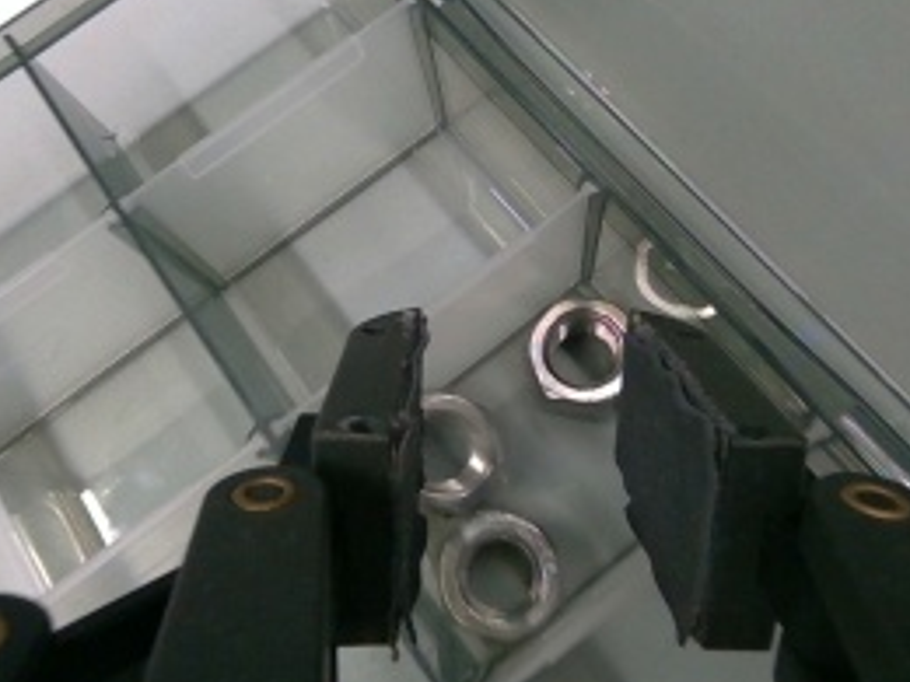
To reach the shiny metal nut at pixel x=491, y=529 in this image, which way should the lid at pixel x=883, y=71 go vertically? down
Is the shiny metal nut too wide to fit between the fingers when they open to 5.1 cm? No
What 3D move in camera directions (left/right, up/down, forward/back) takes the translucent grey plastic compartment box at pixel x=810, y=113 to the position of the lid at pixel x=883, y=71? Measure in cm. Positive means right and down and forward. (1.6, -0.9, 0.1)
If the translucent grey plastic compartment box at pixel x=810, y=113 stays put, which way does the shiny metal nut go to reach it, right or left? right
